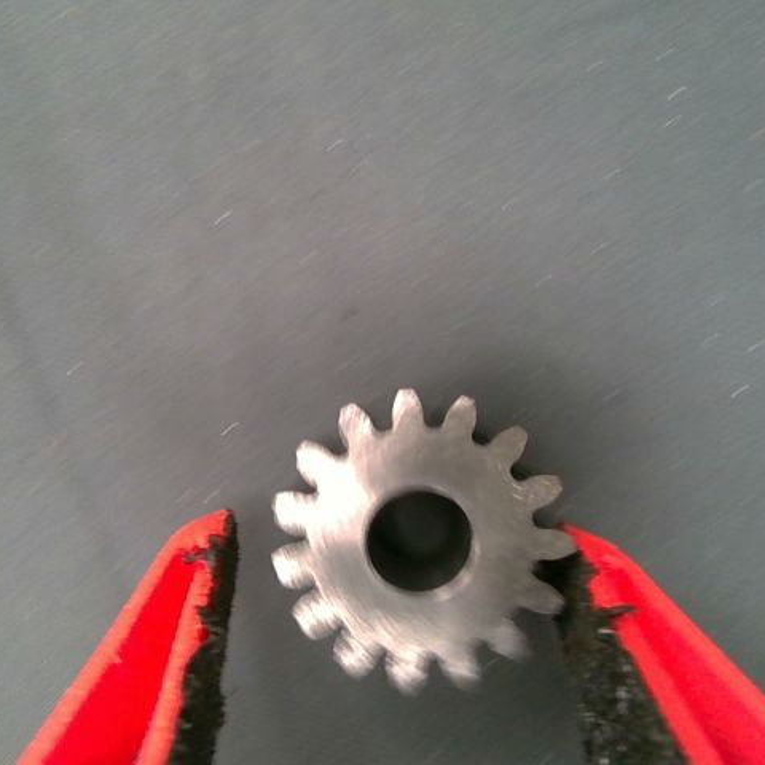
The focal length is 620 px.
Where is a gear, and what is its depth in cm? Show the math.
Position in the image: (380, 617)
Edge pixels: (280, 581), (536, 509)
Size in the image = sqrt((536 - 280)**2 + (581 - 509)**2) = 266 px
Real size ~ 3.8 cm
Depth = focal length * real size / size in the image = 620 * 3.8 / 266 = 8.9 cm
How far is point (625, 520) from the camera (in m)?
0.106
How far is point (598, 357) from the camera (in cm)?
10.7
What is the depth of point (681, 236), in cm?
10.6
